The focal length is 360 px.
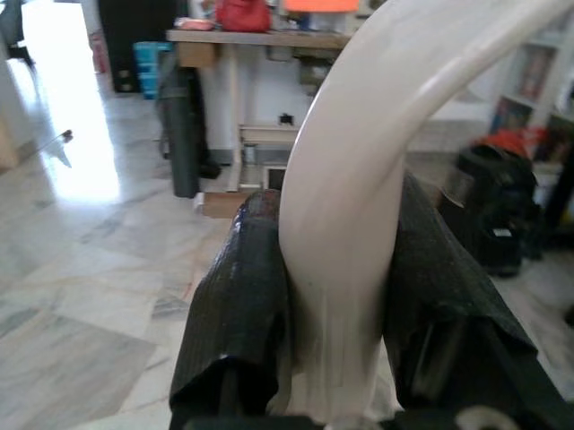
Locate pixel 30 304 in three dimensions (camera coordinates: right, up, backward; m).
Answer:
(-0.753, -0.280, -1.048)

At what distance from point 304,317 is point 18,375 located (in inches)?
43.17

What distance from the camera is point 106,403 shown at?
0.821 meters

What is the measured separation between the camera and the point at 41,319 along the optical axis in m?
1.002

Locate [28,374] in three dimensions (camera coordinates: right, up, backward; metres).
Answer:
(-0.628, -0.401, -0.866)

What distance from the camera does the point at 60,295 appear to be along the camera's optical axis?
3.559 ft

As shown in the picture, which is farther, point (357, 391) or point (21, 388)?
point (21, 388)

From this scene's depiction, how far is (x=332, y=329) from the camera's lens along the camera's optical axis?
0.224 feet

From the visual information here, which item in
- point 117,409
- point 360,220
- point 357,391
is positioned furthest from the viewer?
point 117,409

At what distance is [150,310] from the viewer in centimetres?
105.2

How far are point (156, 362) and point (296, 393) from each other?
959mm

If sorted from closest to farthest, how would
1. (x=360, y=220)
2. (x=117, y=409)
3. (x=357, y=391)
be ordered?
(x=360, y=220) < (x=357, y=391) < (x=117, y=409)

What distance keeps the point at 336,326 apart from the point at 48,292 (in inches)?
50.63

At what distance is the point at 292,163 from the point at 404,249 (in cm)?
2.5

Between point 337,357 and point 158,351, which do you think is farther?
point 158,351

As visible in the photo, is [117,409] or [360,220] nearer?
[360,220]

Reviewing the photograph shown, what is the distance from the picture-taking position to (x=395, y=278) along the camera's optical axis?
6.4 centimetres

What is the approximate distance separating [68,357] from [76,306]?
181 mm

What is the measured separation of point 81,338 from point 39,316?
0.162m

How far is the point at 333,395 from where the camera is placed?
79 millimetres

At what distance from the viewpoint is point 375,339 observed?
75 mm

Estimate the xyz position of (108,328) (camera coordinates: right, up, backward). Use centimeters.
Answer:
(-49.8, -32.9, -98.8)

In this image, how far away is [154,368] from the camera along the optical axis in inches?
35.17
